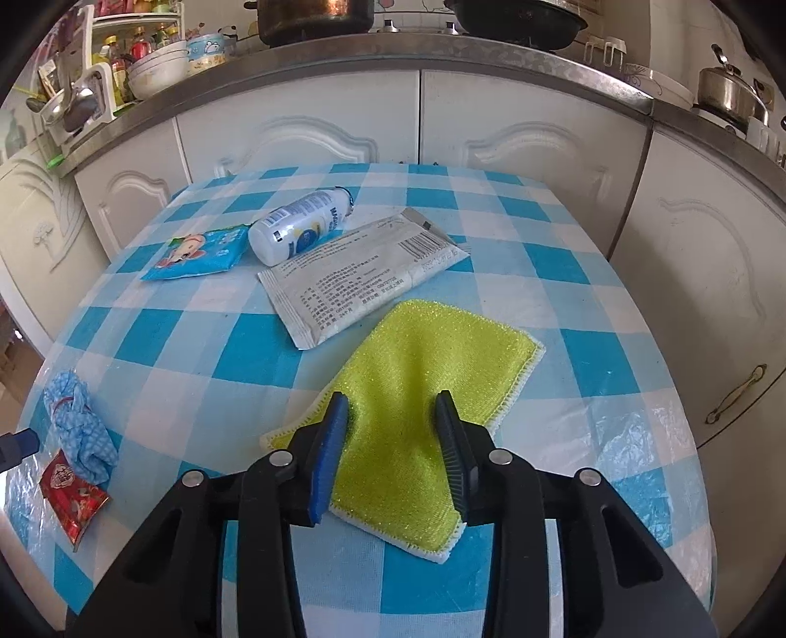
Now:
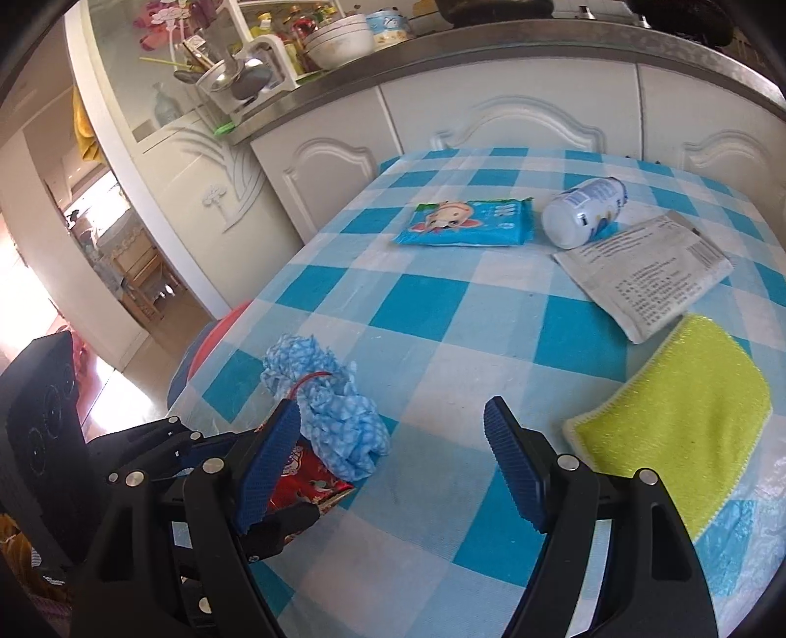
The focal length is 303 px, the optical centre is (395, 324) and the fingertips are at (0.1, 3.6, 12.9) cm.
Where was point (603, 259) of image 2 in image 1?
[298, 270]
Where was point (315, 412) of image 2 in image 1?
[57, 425]
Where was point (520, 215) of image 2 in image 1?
[240, 240]
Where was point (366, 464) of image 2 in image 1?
[94, 467]
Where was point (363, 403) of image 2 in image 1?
[87, 418]
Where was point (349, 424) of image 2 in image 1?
[72, 433]
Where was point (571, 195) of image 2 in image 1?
[271, 214]
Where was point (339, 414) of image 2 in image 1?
[67, 426]
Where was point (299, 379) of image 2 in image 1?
[57, 402]
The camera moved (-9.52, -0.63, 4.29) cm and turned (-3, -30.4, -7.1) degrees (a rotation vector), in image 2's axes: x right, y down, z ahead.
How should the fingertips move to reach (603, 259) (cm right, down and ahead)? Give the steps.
Same point in image 1: (298, 270)
Lens distortion: too large to triangulate
Depth by eye ≈ 17.2 cm
Right of the camera ≈ 14.7 cm
Down from the camera ≈ -4.6 cm
From the fingertips = (right, down, depth) - fingertips = (14.7, -4.6, 17.2) - (0.1, 3.6, 12.9) = (14.6, -8.2, 4.3) cm
Would the fingertips close on that exact spot? no
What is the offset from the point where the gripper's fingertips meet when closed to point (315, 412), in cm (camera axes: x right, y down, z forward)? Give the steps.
Same point in image 1: (57, 425)
Lens distortion: too large to triangulate
Depth by eye ≈ 12.6 cm
Right of the camera ≈ -3.5 cm
Down from the camera ≈ 3.9 cm
From the fingertips = (right, down, depth) - fingertips = (-3.5, 3.9, 12.6) - (0.1, 3.6, 12.9) = (-3.6, 0.3, -0.3) cm
Would the fingertips close on that exact spot? maybe
